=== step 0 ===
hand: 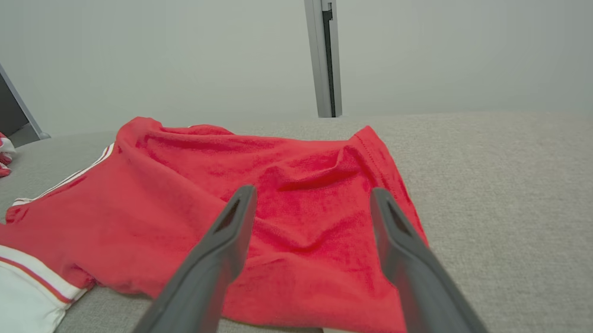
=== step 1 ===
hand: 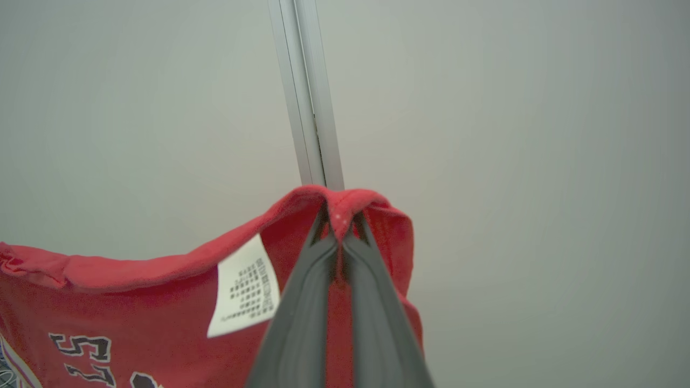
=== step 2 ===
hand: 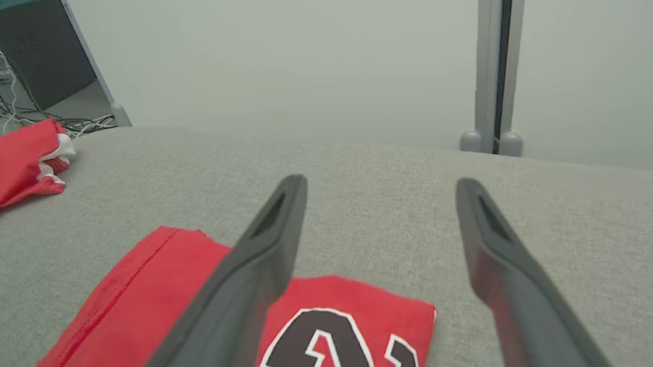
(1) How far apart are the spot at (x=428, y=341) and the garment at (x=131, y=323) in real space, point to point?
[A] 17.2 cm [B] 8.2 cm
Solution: [A] 17.2 cm
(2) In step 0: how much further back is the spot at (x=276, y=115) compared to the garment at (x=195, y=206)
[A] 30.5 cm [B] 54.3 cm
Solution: [B] 54.3 cm
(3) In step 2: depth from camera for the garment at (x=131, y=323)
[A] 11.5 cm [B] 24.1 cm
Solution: [B] 24.1 cm
